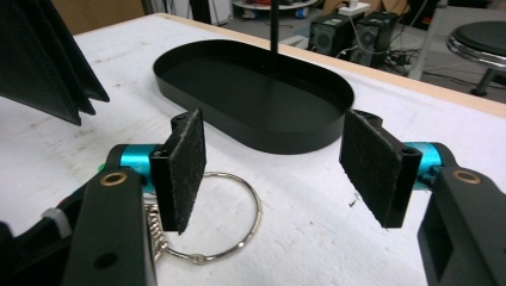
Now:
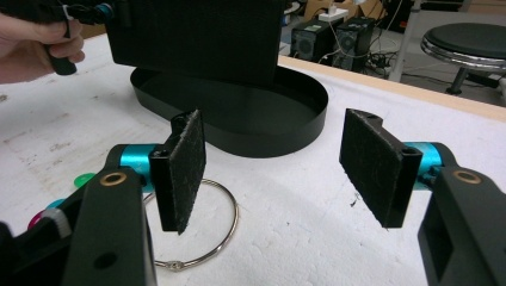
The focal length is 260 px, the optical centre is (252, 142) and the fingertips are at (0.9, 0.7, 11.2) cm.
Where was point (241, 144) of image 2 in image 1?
[264, 140]
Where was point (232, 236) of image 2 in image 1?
[254, 233]
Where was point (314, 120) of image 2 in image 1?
[340, 119]
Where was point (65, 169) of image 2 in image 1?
[89, 156]
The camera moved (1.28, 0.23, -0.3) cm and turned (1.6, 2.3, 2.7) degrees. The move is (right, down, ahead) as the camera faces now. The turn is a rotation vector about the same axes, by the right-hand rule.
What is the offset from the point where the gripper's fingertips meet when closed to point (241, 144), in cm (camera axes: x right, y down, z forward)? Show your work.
In image 1: (264, 140)
Lens distortion: small
Corrected for the turn = (264, 140) rotated by (-1.6, -2.3, -2.7) degrees = (254, 147)
Shift in x = 254 - 241 = 13 px
Pixels from centre = 254 - 252 = 2 px
Depth = (focal length × move right - pixels from centre × move ahead) / shift = (260 × 1.28 - 2 × (-0.3)) / 13 = (332.8 - (-0.6)) / 13 = 333.4 / 13 = 25.6 cm
Right of the camera = (x - centre x) × depth / focal length = (241 - 252) × 25.6 / 260 = -1.1 cm
Down from the camera = (y - centre y) × depth / focal length = (144 - 142) × 25.6 / 260 = 0.2 cm
From the fingertips = (right, down, depth) - fingertips = (-1.1, 0.2, 25.6) - (0.9, 0.7, 11.2) = (-2.0, -0.5, 14.4) cm
Between the fingers? no
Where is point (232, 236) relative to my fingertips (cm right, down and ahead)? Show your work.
In image 1: (254, 233)
Lens distortion: small
Corrected for the turn = (254, 233) rotated by (-1.6, -2.3, -2.7) degrees = (248, 241)
Shift in x = 248 - 232 = 16 px
Pixels from centre = 248 - 252 = -4 px
Depth = (focal length × move right - pixels from centre × move ahead) / shift = (260 × 1.28 - (-4) × (-0.3)) / 16 = (332.8 - 1.2) / 16 = 331.6 / 16 = 20.7 cm
Right of the camera = (x - centre x) × depth / focal length = (232 - 252) × 20.7 / 260 = -1.6 cm
Down from the camera = (y - centre y) × depth / focal length = (236 - 142) × 20.7 / 260 = 7.5 cm
From the fingertips = (right, down, depth) - fingertips = (-1.6, 7.5, 20.7) - (0.9, 0.7, 11.2) = (-2.5, 6.8, 9.5) cm
Between the fingers? no
